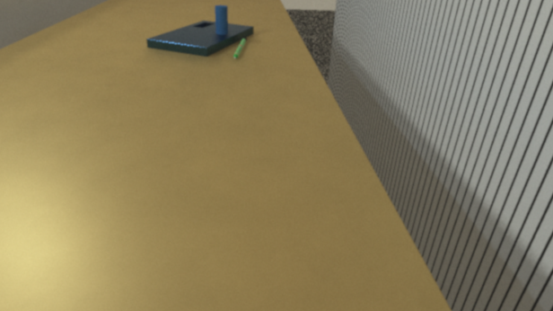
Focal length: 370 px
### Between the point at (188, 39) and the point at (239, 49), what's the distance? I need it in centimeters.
approximately 11.0 centimetres

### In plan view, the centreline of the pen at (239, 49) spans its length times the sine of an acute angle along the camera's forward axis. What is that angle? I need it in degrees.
approximately 87°

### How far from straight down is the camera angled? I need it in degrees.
approximately 59°

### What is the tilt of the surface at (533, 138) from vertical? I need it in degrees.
approximately 0°

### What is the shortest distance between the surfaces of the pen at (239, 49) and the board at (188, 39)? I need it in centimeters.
approximately 0.7 centimetres

